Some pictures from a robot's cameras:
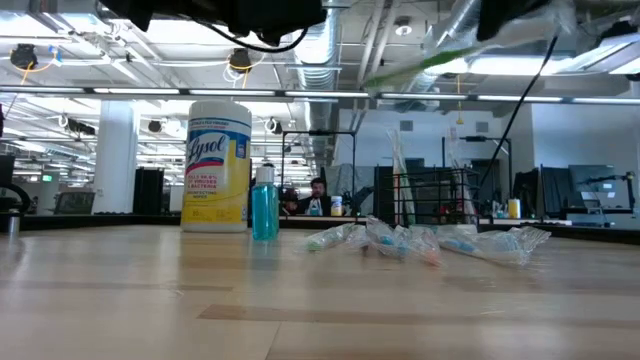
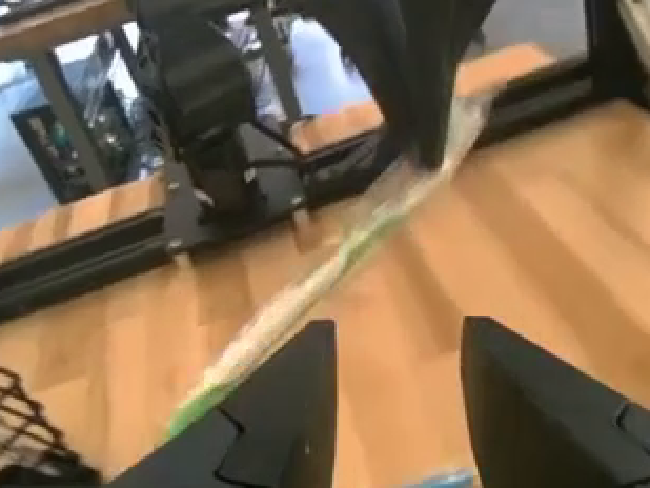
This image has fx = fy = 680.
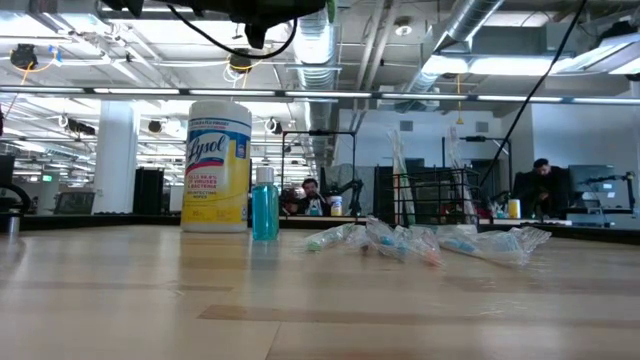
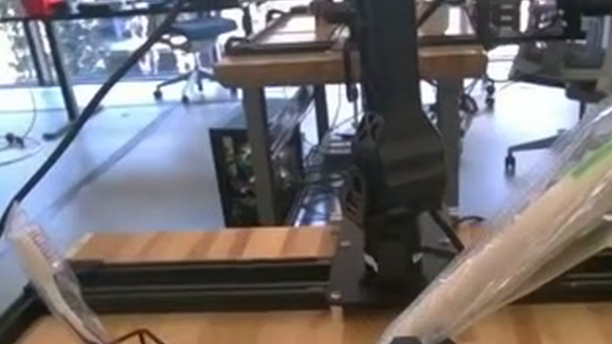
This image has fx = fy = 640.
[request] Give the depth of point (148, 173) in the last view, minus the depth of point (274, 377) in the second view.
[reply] 132.0 inches
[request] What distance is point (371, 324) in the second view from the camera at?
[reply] 18.2 inches
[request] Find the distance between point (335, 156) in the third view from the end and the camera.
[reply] 24.8 inches
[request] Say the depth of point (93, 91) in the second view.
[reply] 86.4 inches
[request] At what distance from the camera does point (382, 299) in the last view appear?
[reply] 22.8 inches
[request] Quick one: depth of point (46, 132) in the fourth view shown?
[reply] 167.9 inches
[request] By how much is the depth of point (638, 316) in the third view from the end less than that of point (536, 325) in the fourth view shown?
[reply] 5.5 inches
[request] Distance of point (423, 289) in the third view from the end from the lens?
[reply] 18.7 inches
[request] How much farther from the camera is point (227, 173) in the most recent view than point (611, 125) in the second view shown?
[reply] 75.1 inches
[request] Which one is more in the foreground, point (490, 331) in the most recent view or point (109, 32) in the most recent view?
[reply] point (490, 331) in the most recent view
